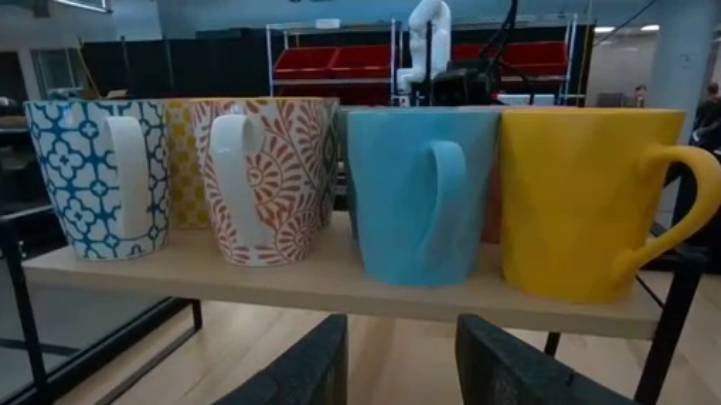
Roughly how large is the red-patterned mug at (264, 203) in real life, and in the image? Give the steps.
Real size ≈ 10.3 cm
Edges: (264, 99), (264, 265)
Apparent size = 265 − 99 = 166 px
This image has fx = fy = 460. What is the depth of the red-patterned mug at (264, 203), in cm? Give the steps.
Depth = focal length × real size / apparent size = 460 × 10.3 / 166 = 28.5 cm
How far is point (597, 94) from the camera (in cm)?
468.0
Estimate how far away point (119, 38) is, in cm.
448.3
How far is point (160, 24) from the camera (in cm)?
450.4
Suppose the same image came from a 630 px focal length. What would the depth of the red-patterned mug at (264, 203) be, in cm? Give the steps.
Depth = focal length × real size / apparent size = 630 × 10.3 / 166 = 39.1 cm
